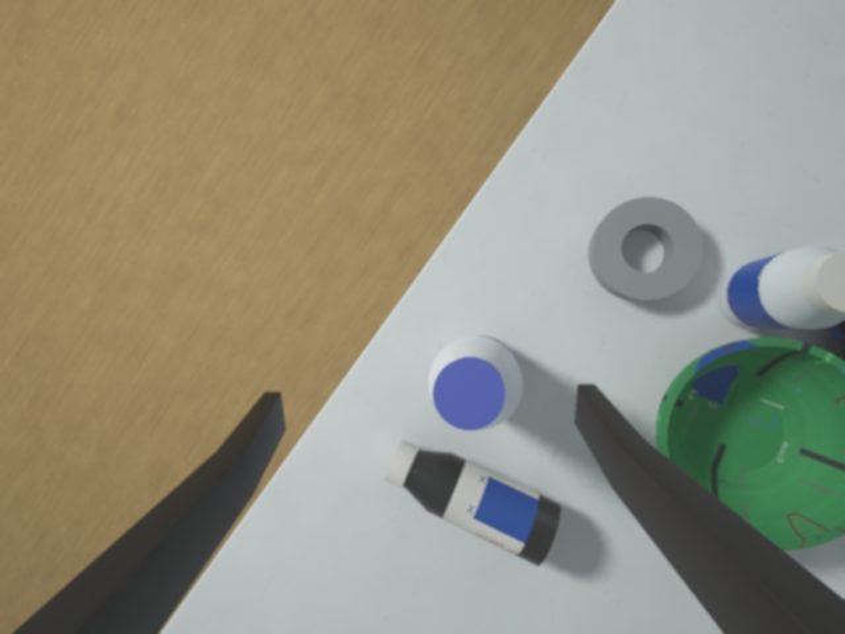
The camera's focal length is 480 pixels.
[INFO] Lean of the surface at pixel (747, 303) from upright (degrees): 0
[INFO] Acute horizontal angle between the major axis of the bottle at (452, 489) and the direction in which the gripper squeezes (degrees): 24
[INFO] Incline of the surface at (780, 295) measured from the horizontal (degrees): 63
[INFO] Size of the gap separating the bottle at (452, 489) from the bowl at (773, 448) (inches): 2.6
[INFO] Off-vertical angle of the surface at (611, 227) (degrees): 90
